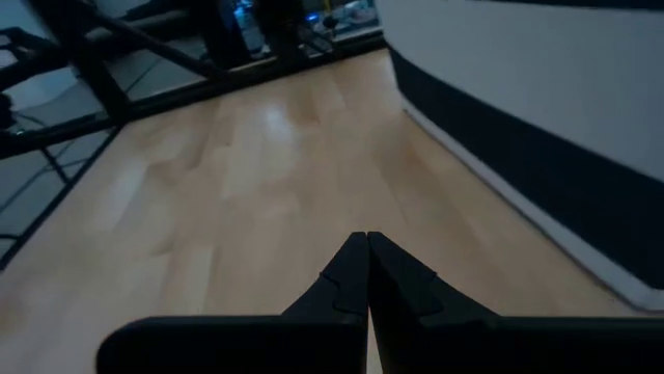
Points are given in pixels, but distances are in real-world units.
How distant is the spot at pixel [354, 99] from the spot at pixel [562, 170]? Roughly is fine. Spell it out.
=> Thirty-seven centimetres.
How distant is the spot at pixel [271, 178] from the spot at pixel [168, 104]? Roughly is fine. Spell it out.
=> Forty-four centimetres.
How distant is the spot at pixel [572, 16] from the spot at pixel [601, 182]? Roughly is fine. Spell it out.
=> Eight centimetres.
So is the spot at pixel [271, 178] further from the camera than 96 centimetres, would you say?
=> Nope.
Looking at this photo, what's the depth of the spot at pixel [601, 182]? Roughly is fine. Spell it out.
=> Seventeen centimetres.
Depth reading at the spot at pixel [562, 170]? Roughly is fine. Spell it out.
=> Nineteen centimetres.
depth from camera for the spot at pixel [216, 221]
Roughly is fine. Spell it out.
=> Thirty-five centimetres.
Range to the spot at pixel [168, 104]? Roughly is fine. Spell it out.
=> Sixty-nine centimetres.
